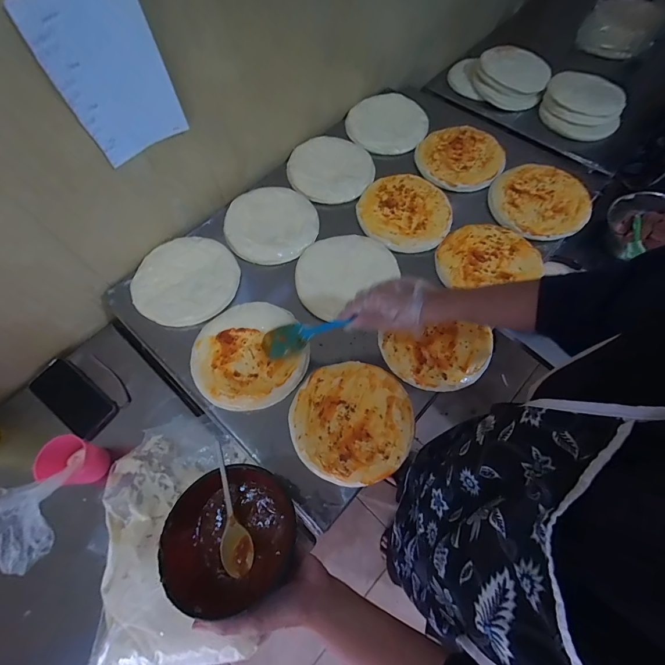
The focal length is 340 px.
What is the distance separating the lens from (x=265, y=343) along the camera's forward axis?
1.904 feet

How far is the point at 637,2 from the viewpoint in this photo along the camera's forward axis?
42.24 inches

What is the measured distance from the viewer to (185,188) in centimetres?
68.2

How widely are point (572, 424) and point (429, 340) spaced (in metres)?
0.358

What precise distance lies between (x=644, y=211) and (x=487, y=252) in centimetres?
68.4

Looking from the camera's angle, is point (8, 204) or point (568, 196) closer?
point (8, 204)

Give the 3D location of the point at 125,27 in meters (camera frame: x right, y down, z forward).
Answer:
(-0.268, -0.395, 0.445)

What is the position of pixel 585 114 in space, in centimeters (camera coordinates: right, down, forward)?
(69.7, -60.1, 94.7)

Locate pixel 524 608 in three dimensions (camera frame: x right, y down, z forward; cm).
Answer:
(12.6, 18.2, 22.7)

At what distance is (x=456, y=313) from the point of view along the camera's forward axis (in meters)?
0.460

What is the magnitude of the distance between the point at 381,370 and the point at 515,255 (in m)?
0.371

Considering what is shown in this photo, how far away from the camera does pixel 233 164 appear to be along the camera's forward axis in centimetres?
75.3

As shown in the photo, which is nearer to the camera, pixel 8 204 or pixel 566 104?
pixel 8 204

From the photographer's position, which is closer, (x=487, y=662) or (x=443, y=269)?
(x=487, y=662)

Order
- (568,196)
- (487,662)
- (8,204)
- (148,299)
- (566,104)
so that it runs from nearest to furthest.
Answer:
(487,662) < (8,204) < (148,299) < (568,196) < (566,104)

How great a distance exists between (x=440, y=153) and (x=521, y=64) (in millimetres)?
513

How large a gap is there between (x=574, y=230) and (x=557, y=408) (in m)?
0.605

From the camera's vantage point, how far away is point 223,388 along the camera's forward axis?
1.866ft

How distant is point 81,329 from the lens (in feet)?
2.343

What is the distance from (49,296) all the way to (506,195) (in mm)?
932

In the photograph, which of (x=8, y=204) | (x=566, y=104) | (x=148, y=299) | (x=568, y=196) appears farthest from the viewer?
(x=566, y=104)

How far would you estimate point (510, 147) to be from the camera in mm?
855

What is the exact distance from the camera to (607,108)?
94.8 cm
